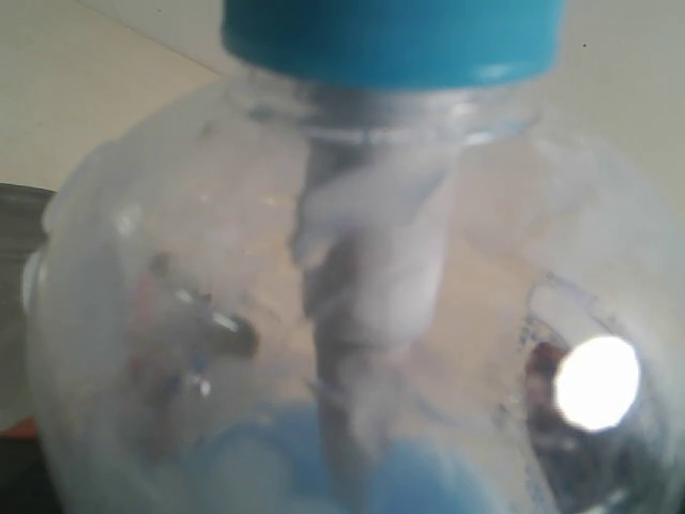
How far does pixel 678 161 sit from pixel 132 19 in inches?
22.42

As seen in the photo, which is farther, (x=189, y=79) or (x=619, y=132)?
(x=189, y=79)

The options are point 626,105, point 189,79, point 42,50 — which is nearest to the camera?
point 626,105

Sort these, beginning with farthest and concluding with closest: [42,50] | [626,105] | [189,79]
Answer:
[189,79], [42,50], [626,105]

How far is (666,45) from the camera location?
1.348 feet

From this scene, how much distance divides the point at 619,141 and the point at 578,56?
0.265ft

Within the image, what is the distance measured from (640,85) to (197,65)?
435 mm

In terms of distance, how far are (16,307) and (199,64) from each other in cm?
39.9

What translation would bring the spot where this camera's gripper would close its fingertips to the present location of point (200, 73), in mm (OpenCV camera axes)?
(-153, -210, 454)

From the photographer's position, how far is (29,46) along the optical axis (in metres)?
0.489

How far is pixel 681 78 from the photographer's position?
0.416 m

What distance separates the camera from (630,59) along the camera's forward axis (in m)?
0.424

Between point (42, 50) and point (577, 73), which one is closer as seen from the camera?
point (577, 73)

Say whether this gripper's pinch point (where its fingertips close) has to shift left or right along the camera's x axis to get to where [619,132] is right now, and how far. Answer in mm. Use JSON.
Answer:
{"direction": "right", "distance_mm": 233}

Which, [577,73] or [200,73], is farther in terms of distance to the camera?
[200,73]

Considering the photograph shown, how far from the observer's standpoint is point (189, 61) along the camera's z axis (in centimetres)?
59.1

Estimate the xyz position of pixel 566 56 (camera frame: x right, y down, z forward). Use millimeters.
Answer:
(187, -150, 442)

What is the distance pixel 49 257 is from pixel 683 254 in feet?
1.586

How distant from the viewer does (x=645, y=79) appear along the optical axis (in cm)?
42.6

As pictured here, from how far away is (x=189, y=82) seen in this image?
21.54 inches

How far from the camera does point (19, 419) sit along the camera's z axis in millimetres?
219

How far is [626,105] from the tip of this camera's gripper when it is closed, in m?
0.421

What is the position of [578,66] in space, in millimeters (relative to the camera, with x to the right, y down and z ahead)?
(197, -141, 442)

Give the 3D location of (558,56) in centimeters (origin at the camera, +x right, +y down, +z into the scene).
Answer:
(18.2, -15.1, 44.5)

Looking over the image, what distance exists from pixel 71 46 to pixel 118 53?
0.044 m

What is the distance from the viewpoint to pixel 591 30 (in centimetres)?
42.7
